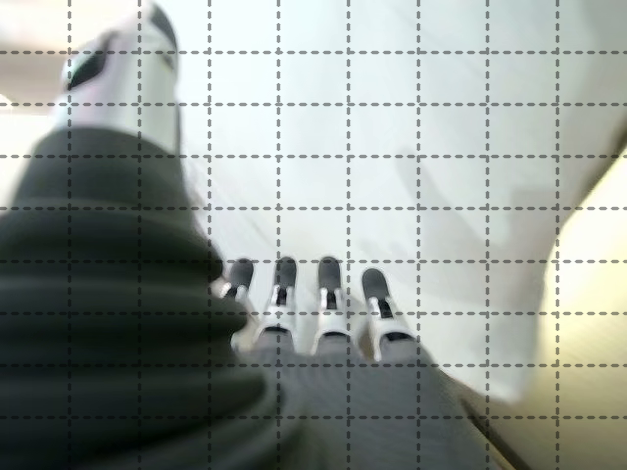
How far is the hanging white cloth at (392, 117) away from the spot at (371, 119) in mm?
19 mm.
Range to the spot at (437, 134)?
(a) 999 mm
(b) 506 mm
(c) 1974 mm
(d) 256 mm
(d) 256 mm
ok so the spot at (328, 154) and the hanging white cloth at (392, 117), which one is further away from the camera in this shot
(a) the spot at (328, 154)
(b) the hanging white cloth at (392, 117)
(a) the spot at (328, 154)
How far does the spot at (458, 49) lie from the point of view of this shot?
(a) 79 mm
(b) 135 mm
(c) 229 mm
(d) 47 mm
(c) 229 mm
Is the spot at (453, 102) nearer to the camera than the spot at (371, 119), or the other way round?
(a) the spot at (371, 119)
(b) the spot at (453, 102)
(b) the spot at (453, 102)
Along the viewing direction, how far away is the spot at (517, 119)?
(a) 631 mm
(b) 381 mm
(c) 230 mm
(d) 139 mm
(c) 230 mm
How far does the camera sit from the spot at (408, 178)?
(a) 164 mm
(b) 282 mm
(b) 282 mm
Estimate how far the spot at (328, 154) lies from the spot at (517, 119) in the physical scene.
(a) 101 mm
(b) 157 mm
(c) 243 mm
(b) 157 mm
